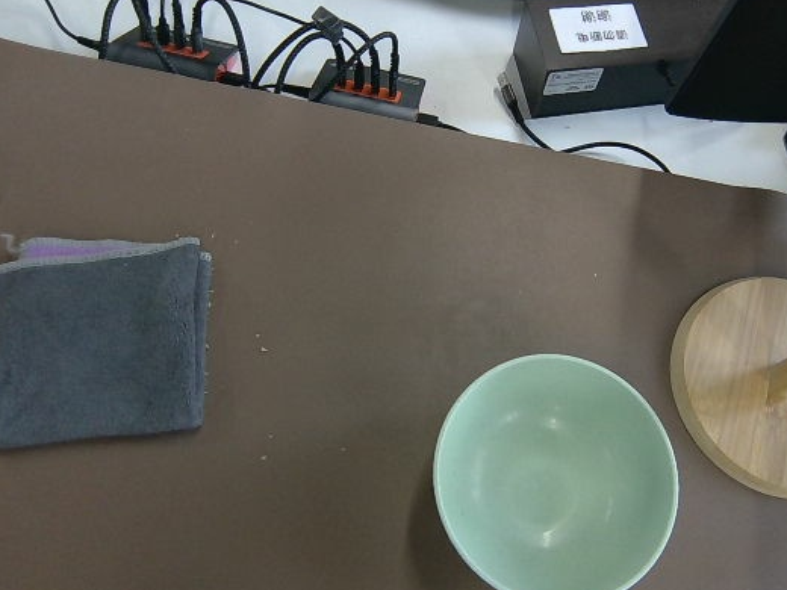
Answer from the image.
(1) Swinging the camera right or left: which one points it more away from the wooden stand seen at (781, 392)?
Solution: left
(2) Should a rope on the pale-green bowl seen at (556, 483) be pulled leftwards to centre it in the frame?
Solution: yes
